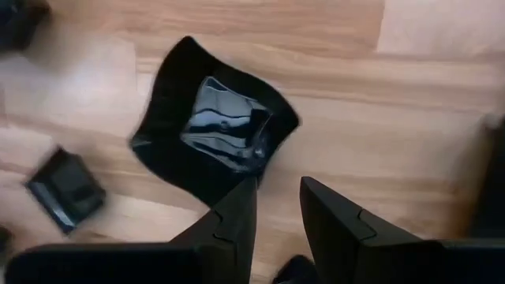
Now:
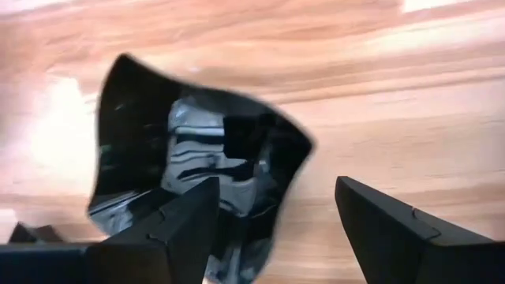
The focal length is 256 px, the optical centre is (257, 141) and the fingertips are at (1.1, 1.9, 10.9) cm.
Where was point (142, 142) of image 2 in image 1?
[177, 102]
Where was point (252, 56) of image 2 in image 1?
[271, 57]
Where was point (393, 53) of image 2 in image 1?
[365, 76]
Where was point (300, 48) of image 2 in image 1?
[305, 59]
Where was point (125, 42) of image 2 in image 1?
[180, 27]
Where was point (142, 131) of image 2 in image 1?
[180, 93]
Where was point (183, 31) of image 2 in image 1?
[226, 29]
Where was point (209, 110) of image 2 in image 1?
[231, 88]
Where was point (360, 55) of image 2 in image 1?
[343, 73]
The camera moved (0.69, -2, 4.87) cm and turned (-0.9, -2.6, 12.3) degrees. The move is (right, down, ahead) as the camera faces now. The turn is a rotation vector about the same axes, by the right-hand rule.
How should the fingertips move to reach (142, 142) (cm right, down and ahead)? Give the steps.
In image 1: (177, 102)
Lens distortion: small
With the camera's turn undone = (177, 102) rotated by (0.9, 2.6, -12.3) degrees = (183, 115)
Shift in x = 183 − 142 = 41 px
Pixels from centre = 183 − 257 = -74 px
Depth = (focal length × move right − pixels from centre × move ahead) / shift = (256 × 0.69 − (-74) × 4.87) / 41 = (176.64 − (-360.38)) / 41 = 537.02 / 41 = 13.1 cm
Right of the camera = (x − centre x) × depth / focal length = (142 − 257) × 13.1 / 256 = -5.9 cm
Down from the camera = (y − centre y) × depth / focal length = (142 − 141) × 13.1 / 256 = 0.1 cm
From the fingertips = (right, down, depth) − fingertips = (-5.9, 0.1, 13.1) − (1.1, 1.9, 10.9) = (-7.0, -1.8, 2.2) cm
Would closing now pinch that exact spot? no
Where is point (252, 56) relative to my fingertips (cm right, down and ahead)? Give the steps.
In image 1: (271, 57)
Lens distortion: small
With the camera's turn undone = (271, 57) rotated by (0.9, 2.6, -12.3) degrees = (264, 50)
Shift in x = 264 − 252 = 12 px
Pixels from centre = 264 − 257 = 7 px
Depth = (focal length × move right − pixels from centre × move ahead) / shift = (256 × 0.69 − 7 × 4.87) / 12 = (176.64 − 34.09) / 12 = 142.55 / 12 = 11.9 cm
Right of the camera = (x − centre x) × depth / focal length = (252 − 257) × 11.9 / 256 = -0.2 cm
Down from the camera = (y − centre y) × depth / focal length = (56 − 141) × 11.9 / 256 = -4.0 cm
From the fingertips = (right, down, depth) − fingertips = (-0.2, -4.0, 11.9) − (1.1, 1.9, 10.9) = (-1.3, -5.9, 1.0) cm
Would closing now pinch that exact spot? no
